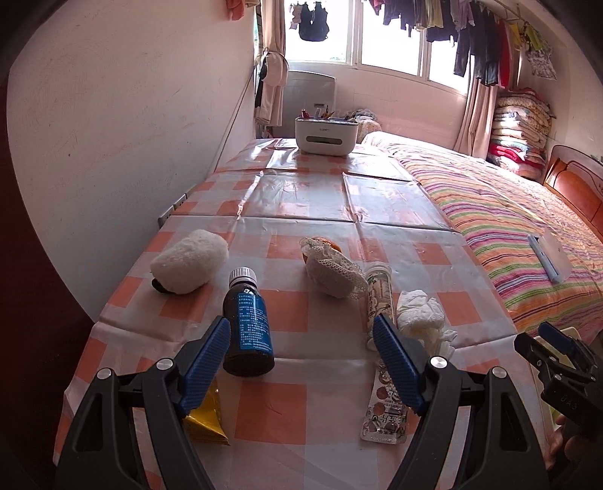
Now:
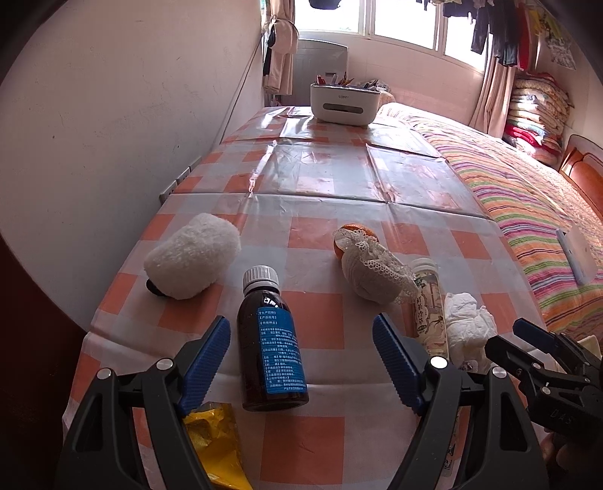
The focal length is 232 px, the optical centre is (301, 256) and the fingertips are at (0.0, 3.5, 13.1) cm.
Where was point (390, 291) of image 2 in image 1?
[345, 286]
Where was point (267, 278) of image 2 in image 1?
[247, 276]
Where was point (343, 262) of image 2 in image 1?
[307, 265]
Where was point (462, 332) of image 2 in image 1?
[409, 317]
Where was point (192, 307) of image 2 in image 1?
[188, 301]
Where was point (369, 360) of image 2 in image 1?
[328, 341]
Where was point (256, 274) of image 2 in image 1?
[239, 272]
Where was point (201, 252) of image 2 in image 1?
[197, 256]
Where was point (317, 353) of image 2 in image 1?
[285, 335]
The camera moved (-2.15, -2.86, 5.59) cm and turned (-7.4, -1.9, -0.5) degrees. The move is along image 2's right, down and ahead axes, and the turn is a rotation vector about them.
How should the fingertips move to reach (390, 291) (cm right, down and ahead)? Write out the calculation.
In image 1: (345, 286)
Lens distortion: too large to triangulate
Estimated depth ≈ 17.8 cm
Right of the camera ≈ 7.3 cm
Down from the camera ≈ 2.9 cm
Offset = (right, down, depth) − fingertips = (7.3, 2.9, 17.8) − (0.0, 3.5, 13.1) = (7.3, -0.6, 4.7) cm
Would closing now pinch that exact spot? no
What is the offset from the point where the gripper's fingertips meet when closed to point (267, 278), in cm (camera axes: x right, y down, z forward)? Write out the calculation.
In image 1: (247, 276)
Lens distortion: small
Without the rotation = (247, 276) rotated by (7.4, 1.9, 0.5) degrees = (255, 246)
Shift in y = 246 − 278 = -32 px
Pixels from centre = 246 − 256 = -10 px
Depth = (focal length × move down − pixels from centre × move ahead) ÷ shift = (232 × (-2.86) − (-10) × 5.59) ÷ (-32) = (-663.52 − (-55.9)) ÷ (-32) = -607.62 ÷ (-32) = 19.0 cm
Right of the camera = (x − centre x) × depth ÷ focal length = (267 − 301) × 19.0 ÷ 232 = -2.8 cm
Down from the camera = (y − centre y) × depth ÷ focal length = (278 − 256) × 19.0 ÷ 232 = 1.8 cm
Offset = (right, down, depth) − fingertips = (-2.8, 1.8, 19.0) − (0.0, 3.5, 13.1) = (-2.8, -1.7, 5.9) cm
Would closing now pinch that exact spot? no
